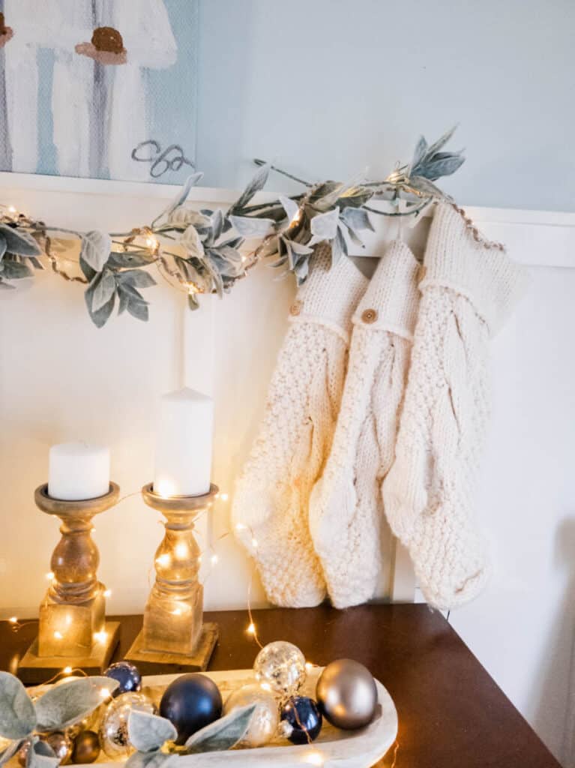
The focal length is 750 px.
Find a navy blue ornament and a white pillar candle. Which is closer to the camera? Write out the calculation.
Navy blue ornament: at (191, 704), depth: about 75.8 cm
White pillar candle: at (184, 445), depth: about 87.9 cm
Comparison: 75.8 < 87.9
Closer: navy blue ornament
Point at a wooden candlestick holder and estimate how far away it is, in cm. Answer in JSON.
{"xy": [73, 595], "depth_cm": 87.0}
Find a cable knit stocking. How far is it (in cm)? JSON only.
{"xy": [447, 409], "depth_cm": 94.7}
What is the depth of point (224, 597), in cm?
108.0
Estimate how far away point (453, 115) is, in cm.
105.0
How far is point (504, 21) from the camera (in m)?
1.042
